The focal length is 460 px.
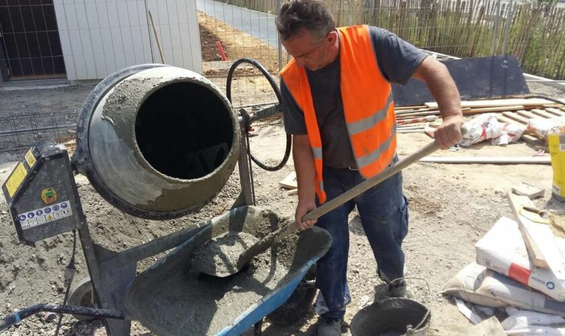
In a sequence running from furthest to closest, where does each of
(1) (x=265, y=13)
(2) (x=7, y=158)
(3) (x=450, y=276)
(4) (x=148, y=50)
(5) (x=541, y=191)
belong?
1. (1) (x=265, y=13)
2. (4) (x=148, y=50)
3. (2) (x=7, y=158)
4. (5) (x=541, y=191)
5. (3) (x=450, y=276)

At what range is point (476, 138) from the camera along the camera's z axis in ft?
18.5

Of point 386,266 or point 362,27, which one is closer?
point 362,27

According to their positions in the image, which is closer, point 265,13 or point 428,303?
point 428,303

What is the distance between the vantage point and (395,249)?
271cm

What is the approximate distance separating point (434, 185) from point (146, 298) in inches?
124

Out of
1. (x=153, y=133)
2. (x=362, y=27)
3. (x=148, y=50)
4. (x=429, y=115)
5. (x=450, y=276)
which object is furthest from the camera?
(x=148, y=50)

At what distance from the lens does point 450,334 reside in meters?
2.71

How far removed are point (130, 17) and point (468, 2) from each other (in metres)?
6.50

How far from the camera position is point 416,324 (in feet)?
8.23

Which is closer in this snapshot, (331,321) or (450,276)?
(331,321)

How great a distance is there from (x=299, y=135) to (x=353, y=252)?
149 centimetres

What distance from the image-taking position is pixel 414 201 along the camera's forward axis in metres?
4.29

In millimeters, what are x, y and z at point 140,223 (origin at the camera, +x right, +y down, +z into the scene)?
(-1097, 428, 3564)

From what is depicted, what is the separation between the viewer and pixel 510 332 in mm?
2557

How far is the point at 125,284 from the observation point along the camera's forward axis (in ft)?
7.52

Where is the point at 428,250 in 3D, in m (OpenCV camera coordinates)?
(1.12, 0.64, 3.55)

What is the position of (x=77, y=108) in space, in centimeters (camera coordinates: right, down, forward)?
(-346, -100, 779)

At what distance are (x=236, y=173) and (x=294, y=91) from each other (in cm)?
243

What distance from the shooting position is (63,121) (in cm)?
706

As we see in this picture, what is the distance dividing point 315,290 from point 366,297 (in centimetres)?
42

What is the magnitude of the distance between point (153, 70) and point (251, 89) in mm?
6697

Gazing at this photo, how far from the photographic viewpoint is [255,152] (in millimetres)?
5512
